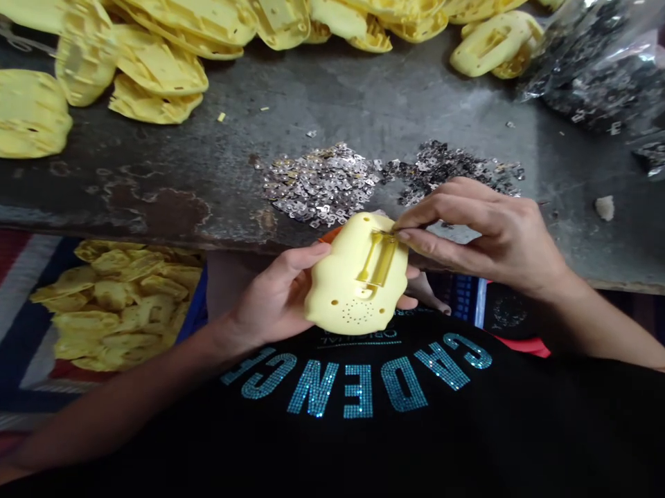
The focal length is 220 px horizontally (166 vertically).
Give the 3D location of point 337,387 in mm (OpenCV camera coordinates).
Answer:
(5, 118, 148)

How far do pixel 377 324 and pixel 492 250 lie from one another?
0.335ft

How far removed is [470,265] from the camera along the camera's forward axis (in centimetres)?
13.4

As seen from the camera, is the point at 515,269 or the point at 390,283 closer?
the point at 515,269

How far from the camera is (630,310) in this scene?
512mm

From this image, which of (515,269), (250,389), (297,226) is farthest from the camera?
(297,226)

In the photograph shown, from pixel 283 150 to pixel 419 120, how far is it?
18.5 cm

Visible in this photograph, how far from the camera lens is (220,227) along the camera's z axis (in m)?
0.264

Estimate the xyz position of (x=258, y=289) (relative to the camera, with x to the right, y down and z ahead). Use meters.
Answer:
(-0.047, 0.036, 0.163)

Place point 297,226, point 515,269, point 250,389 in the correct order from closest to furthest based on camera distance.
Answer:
point 515,269, point 250,389, point 297,226

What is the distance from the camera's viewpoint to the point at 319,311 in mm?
146

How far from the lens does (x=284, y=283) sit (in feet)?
0.531

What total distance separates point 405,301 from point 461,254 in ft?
0.216

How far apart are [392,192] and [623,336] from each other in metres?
0.276

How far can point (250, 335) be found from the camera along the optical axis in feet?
0.615

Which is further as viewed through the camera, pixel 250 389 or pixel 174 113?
pixel 174 113

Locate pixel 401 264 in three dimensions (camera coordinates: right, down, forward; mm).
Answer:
(54, 16, 169)

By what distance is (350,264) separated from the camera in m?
0.160

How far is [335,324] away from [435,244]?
0.315 feet

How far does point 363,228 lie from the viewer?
6.48 inches

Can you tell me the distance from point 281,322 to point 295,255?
0.081m

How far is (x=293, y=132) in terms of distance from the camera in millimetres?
277
